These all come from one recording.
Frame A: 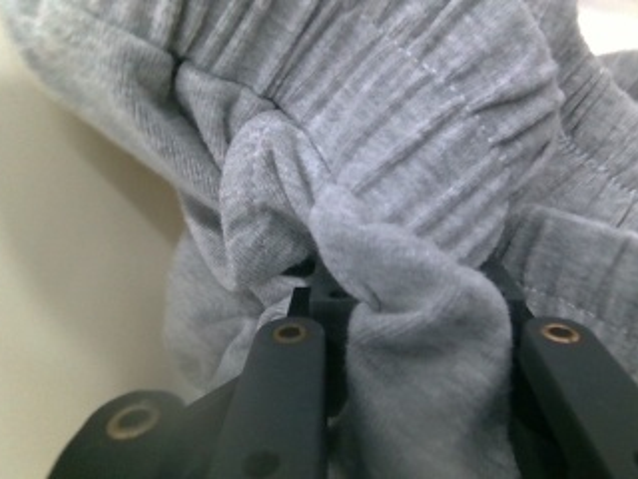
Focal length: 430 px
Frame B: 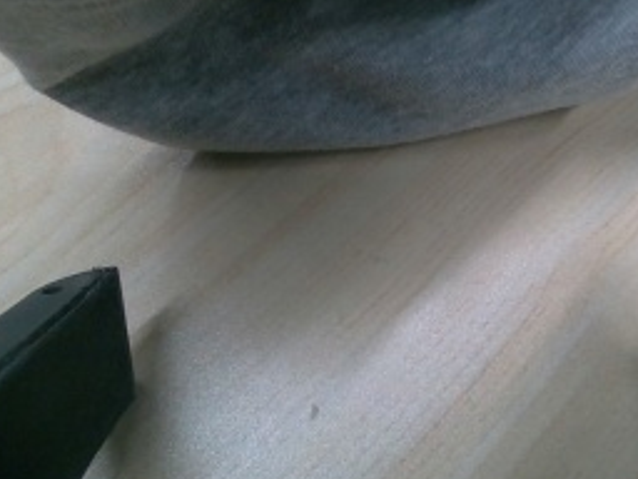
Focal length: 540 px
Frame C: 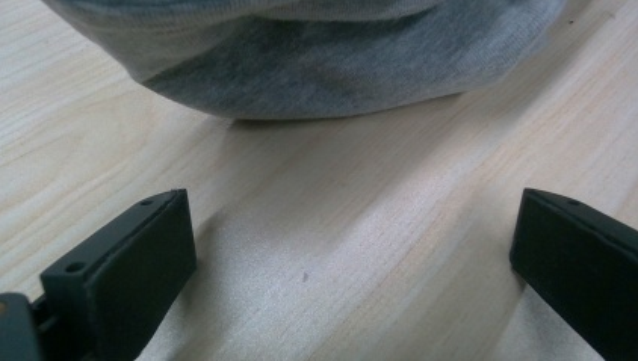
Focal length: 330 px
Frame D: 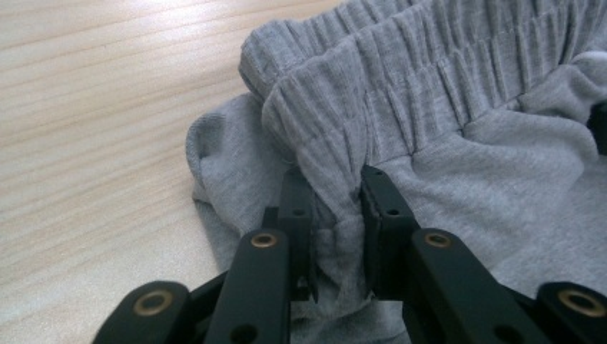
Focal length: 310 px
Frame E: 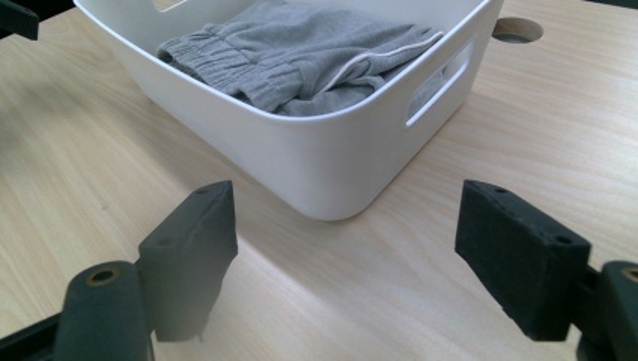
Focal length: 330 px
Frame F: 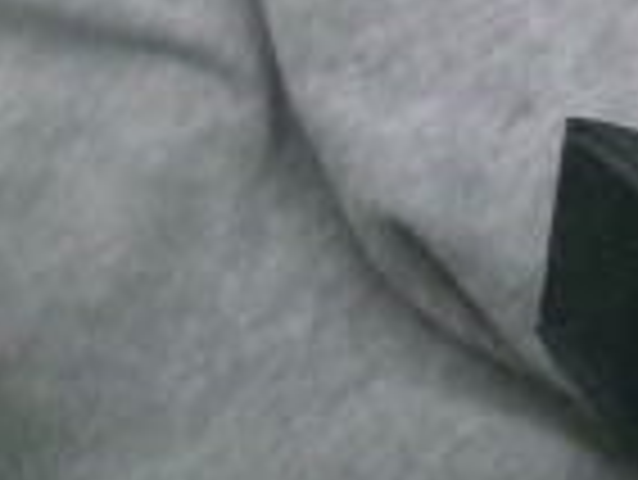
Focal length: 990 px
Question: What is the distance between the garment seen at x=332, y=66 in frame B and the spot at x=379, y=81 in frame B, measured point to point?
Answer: 1.0cm

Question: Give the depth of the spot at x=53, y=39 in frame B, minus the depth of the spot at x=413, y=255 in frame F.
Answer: -6.1cm

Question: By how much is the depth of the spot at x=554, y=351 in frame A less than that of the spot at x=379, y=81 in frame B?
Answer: 3.9cm

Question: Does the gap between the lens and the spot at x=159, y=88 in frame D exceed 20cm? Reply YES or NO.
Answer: NO

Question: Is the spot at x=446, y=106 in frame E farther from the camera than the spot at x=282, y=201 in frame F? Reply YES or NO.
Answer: YES

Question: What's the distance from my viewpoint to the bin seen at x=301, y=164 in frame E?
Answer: 15.6cm

